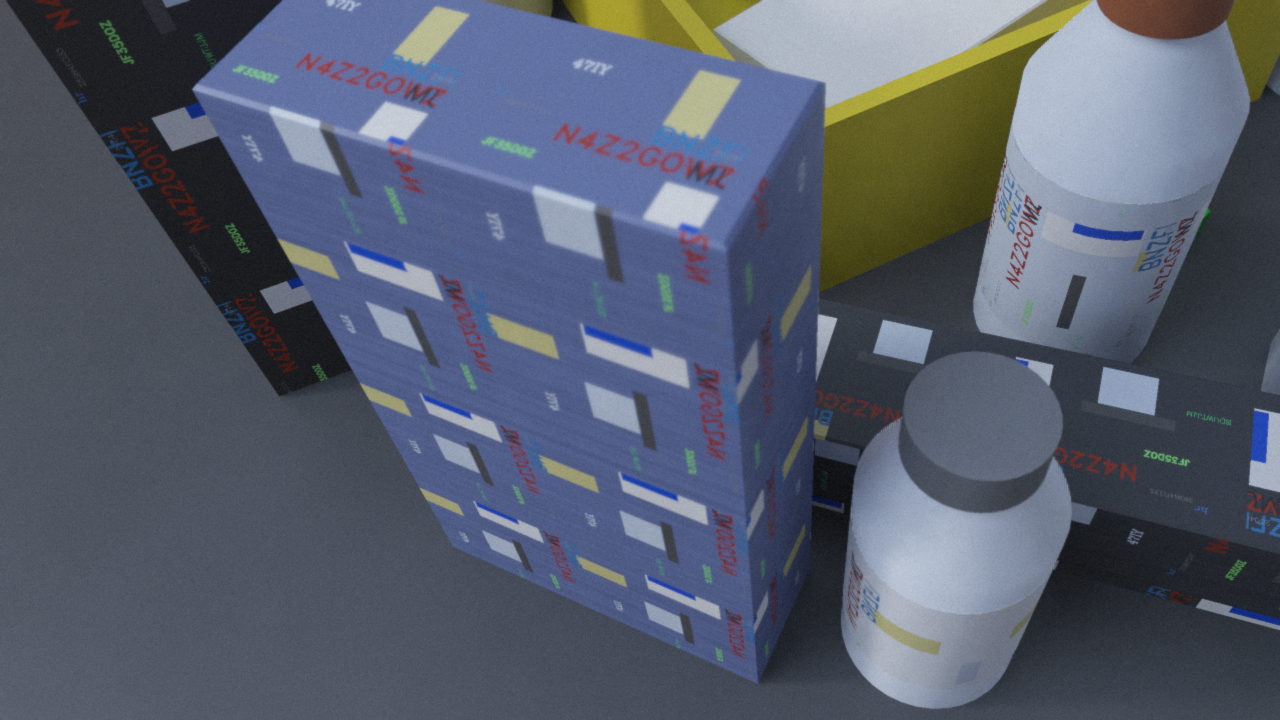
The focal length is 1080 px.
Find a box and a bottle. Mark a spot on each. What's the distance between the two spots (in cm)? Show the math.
Box: at (561, 290), depth: about 18.0 cm
Bottle: at (954, 530), depth: about 21.8 cm
Offset in the image plane: about 8.9 cm
Depth offset = 21.8 - 18.0 = 3.8 cm
Distance = sqrt(offset in the image plane^2 + depth offset^2) = sqrt(8.9^2 + 3.8^2) = 9.7 cm
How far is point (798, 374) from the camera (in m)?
0.216
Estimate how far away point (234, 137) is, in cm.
19.1
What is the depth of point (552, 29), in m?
0.182
